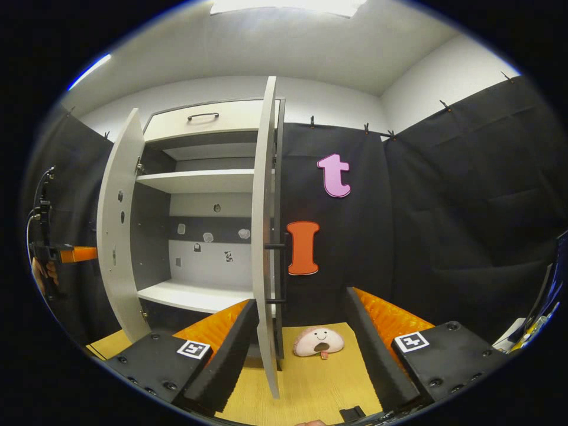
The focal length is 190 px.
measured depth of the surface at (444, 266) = 0.640 m
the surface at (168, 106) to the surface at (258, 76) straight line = 1.191 m
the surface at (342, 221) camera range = 1.008 m
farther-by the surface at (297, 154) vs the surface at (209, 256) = 0.302 m
